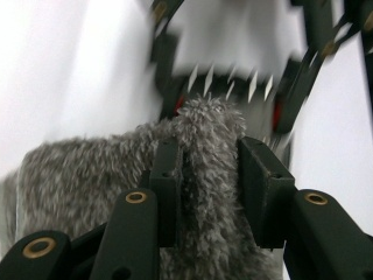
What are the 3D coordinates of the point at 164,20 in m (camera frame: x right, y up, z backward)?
(-0.011, 0.060, -0.127)

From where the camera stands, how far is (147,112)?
6.42 inches

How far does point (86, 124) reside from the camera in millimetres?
160

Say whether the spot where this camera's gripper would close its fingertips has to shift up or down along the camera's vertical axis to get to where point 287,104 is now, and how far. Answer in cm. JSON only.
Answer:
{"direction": "up", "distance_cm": 2.7}

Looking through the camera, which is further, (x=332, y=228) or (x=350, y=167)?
(x=350, y=167)

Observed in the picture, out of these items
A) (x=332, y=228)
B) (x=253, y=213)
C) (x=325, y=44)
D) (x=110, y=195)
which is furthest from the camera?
(x=325, y=44)

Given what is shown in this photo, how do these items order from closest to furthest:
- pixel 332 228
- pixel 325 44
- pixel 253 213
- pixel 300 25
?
pixel 332 228 → pixel 253 213 → pixel 325 44 → pixel 300 25

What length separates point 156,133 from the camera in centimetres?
10.0

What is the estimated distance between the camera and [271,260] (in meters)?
0.078

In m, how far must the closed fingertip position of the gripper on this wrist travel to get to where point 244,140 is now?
0.024

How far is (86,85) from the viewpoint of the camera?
16.7 centimetres

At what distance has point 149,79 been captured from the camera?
169mm

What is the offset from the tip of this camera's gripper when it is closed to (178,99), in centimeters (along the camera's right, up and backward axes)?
(-1.4, 2.9, -2.2)

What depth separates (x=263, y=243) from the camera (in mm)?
74

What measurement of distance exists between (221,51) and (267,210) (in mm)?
132

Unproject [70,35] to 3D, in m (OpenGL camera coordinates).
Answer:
(-0.081, 0.073, -0.176)

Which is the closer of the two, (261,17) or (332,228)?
(332,228)

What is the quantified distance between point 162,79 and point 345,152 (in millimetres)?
124

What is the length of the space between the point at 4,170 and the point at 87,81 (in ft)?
0.244

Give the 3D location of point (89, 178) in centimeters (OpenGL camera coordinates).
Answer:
(-3.9, -1.6, -10.1)

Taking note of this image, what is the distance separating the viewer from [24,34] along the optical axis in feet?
0.573

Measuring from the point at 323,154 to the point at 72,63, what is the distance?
0.175 metres

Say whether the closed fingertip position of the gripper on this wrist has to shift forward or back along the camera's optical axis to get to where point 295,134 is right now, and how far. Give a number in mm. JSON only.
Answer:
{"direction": "forward", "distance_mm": 49}

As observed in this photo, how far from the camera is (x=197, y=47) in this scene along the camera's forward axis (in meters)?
0.176

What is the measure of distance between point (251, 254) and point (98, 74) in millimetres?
144

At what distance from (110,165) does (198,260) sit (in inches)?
1.93
